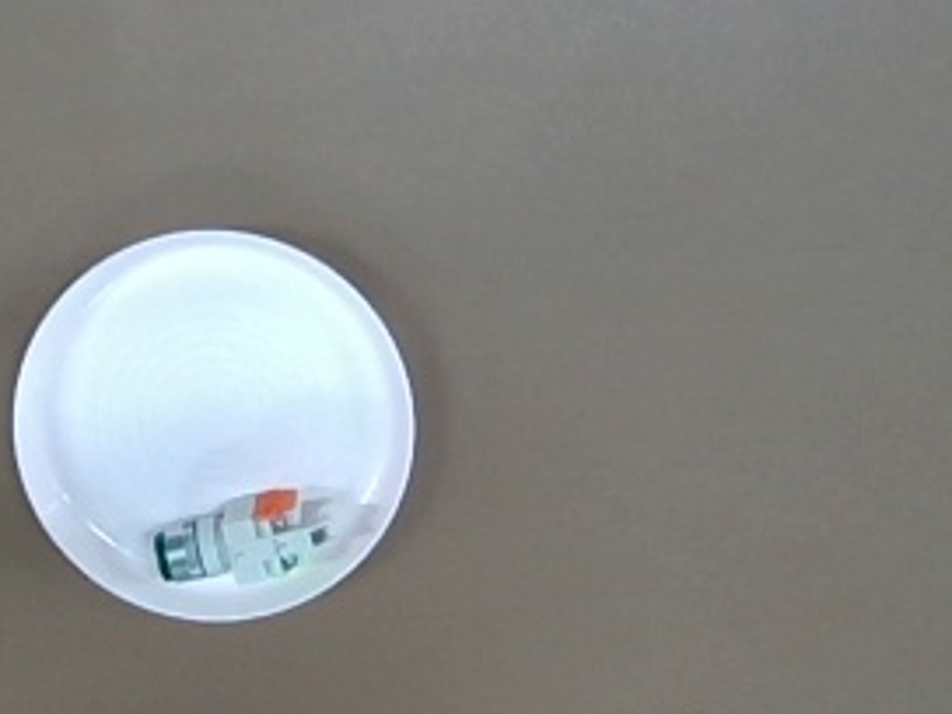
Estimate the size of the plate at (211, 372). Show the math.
Real span ≈ 18.5 cm
Opposite edges: (15, 427), (414, 427)
Span in pixels = 414 - 15 = 399 px
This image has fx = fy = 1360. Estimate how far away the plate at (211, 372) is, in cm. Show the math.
Depth = focal length · real span / span in pixels = 1360 · 18.5 / 399 = 63.1 cm
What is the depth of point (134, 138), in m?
0.623
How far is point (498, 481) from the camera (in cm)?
63.9
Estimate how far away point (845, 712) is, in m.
0.648
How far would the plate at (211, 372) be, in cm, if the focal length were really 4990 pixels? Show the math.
Depth = focal length · real span / span in pixels = 4990 · 18.5 / 399 = 231.4 cm
